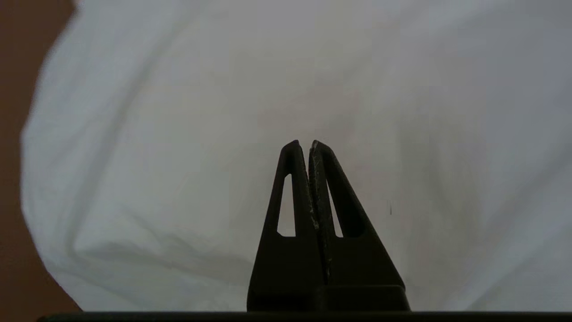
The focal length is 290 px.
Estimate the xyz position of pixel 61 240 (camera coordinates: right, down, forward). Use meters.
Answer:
(-0.225, 0.077, 0.283)

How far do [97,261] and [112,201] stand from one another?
80 millimetres

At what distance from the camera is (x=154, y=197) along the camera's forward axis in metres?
0.23

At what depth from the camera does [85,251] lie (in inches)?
11.03

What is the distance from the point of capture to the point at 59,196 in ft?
0.91

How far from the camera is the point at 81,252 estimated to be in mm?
282

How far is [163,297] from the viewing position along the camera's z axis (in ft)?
1.03

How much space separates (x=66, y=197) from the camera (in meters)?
0.27

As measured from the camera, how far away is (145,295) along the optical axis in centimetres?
32.0

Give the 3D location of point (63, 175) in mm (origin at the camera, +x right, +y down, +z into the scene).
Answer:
(-215, 12, 273)

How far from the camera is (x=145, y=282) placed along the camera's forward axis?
1.000 feet

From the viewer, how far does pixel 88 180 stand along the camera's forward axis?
259 millimetres

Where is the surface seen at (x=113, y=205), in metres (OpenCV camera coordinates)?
(-0.155, 0.038, 0.254)

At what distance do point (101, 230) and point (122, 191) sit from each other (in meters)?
0.05
